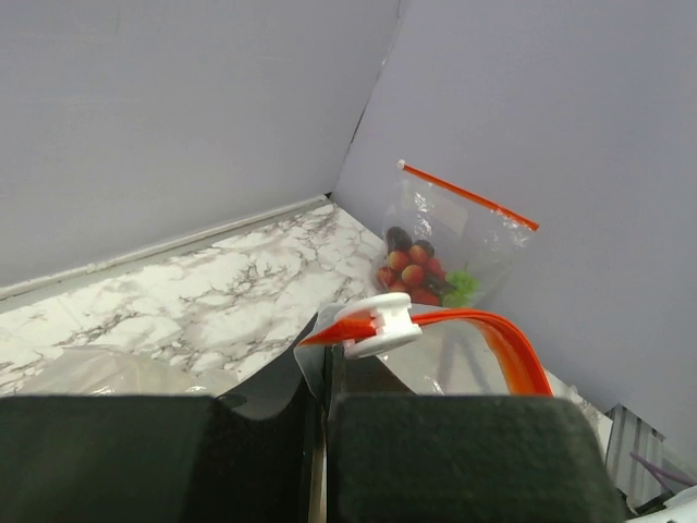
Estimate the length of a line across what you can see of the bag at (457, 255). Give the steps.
True size ≈ 23.5 cm
Endpoints: (385, 222), (503, 277)
Apparent size = √((503 - 385)² + (277 - 222)²) = 130 px
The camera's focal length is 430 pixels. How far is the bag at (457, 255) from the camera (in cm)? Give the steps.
Distance = focal length × true size / apparent size = 430 × 23.5 / 130 = 77.7 cm
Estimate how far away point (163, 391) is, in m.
0.500
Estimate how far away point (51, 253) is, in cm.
54.9
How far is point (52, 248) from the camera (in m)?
0.547
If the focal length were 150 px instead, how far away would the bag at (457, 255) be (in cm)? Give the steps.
Distance = focal length × true size / apparent size = 150 × 23.5 / 130 = 27.1 cm
